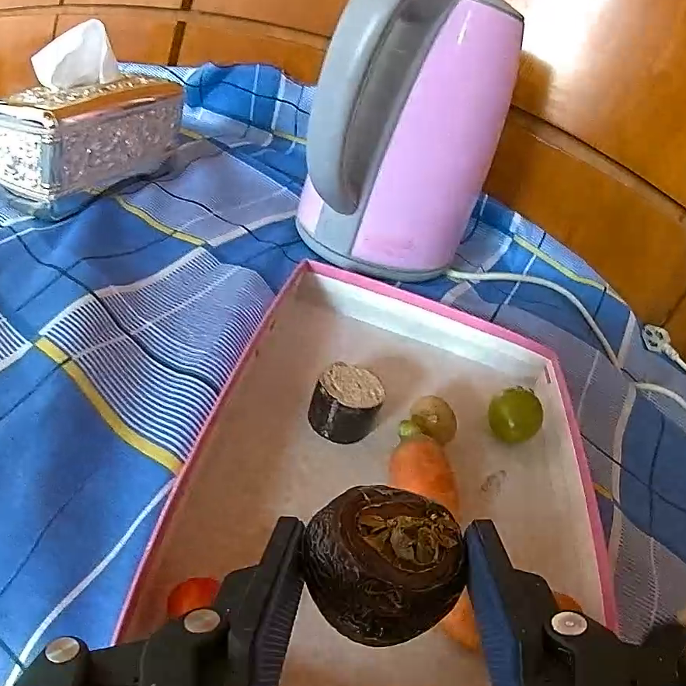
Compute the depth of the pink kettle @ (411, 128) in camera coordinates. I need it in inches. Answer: 11.1
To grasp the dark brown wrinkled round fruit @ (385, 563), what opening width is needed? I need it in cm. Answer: 4.0
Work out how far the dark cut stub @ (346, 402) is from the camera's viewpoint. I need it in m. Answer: 0.220
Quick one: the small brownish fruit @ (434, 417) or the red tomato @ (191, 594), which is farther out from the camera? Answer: small brownish fruit
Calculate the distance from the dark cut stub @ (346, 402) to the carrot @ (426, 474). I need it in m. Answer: 0.050
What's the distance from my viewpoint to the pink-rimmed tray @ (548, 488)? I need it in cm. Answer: 26.3
